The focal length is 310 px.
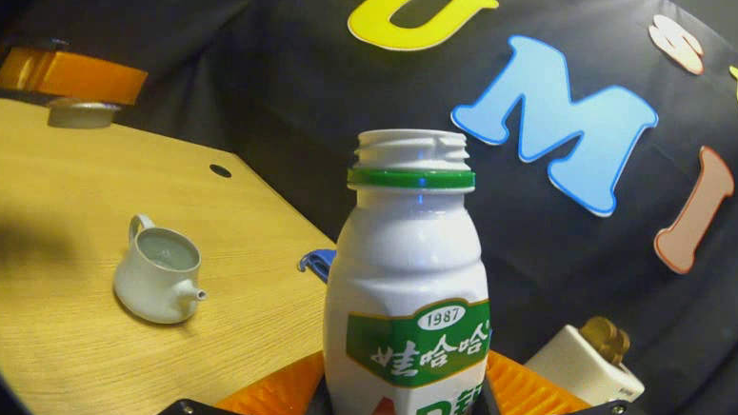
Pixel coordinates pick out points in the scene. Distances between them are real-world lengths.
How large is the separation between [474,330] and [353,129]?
1.893 feet

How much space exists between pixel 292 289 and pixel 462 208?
0.360 meters

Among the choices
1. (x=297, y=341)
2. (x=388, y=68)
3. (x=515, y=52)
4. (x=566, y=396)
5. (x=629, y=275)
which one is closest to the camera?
(x=566, y=396)

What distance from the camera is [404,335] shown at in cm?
7.0

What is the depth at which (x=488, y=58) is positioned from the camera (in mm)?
503

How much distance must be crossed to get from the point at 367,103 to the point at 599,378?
2.199 feet

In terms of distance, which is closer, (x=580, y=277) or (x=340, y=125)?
(x=580, y=277)

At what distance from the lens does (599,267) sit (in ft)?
1.390

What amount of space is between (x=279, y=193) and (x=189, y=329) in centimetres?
50.1

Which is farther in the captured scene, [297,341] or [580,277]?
[580,277]

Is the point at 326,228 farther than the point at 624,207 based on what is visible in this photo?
Yes

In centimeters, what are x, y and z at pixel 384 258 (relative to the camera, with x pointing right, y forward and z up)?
(0.4, 7.8, -1.5)

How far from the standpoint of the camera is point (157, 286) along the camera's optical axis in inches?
7.69

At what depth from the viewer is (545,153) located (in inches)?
18.13

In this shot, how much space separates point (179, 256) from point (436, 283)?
0.849ft

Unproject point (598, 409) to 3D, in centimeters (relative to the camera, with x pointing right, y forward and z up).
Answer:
(6.7, 5.1, -7.0)

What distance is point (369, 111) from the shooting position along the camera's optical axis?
1.936ft

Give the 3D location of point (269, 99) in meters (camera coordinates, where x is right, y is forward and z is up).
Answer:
(-0.249, 0.679, 0.302)

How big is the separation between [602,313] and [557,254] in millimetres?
178

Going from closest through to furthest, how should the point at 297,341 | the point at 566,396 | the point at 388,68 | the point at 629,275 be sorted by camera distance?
the point at 566,396 < the point at 297,341 < the point at 629,275 < the point at 388,68

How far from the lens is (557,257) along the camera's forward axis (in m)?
0.454

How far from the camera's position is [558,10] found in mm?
453

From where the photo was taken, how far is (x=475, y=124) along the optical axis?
1.663 feet
